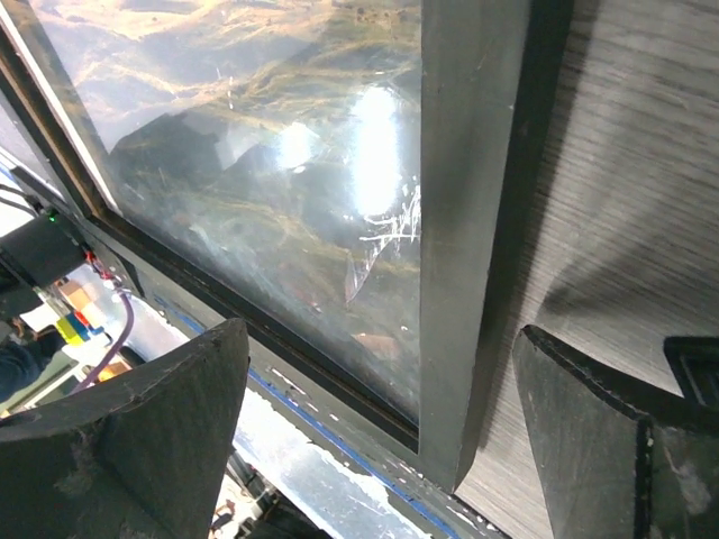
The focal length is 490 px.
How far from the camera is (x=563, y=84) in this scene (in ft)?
0.33

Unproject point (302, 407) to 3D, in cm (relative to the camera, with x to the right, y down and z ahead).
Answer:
(-4.6, 11.4, 40.5)

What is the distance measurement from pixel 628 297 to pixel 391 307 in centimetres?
9.9

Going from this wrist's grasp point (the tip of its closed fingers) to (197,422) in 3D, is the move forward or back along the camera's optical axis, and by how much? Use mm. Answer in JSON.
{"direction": "back", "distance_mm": 37}

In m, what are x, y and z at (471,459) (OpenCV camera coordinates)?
(0.056, 0.096, 0.239)

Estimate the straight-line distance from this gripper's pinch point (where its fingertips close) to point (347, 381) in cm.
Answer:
14.7

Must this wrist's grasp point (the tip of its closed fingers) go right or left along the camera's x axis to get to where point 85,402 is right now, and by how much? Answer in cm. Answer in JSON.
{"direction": "left", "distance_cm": 5.5}

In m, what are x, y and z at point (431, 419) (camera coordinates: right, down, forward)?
(0.033, 0.067, 0.213)

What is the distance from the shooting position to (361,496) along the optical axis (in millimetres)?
460

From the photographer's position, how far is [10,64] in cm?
30.4

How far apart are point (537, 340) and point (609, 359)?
0.03 meters

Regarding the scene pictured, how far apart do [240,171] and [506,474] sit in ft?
0.63

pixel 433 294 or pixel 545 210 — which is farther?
pixel 433 294

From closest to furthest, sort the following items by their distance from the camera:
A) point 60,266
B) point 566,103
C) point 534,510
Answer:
point 566,103, point 534,510, point 60,266

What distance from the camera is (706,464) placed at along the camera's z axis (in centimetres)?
5.7

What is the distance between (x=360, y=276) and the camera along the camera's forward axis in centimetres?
20.4

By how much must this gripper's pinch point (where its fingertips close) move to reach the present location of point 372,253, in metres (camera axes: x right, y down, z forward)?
(-0.001, -0.026, 0.037)

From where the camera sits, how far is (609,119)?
3.86 inches

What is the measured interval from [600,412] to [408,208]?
0.09m

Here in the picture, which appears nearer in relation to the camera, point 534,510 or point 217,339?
point 217,339

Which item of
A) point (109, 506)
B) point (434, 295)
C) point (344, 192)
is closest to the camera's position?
point (109, 506)

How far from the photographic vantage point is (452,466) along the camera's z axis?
0.23 meters

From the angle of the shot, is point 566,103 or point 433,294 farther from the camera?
point 433,294

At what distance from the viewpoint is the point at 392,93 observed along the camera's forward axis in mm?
131

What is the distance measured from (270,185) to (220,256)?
11.3 cm

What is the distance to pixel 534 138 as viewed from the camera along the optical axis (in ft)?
0.35

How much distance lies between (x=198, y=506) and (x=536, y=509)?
189mm
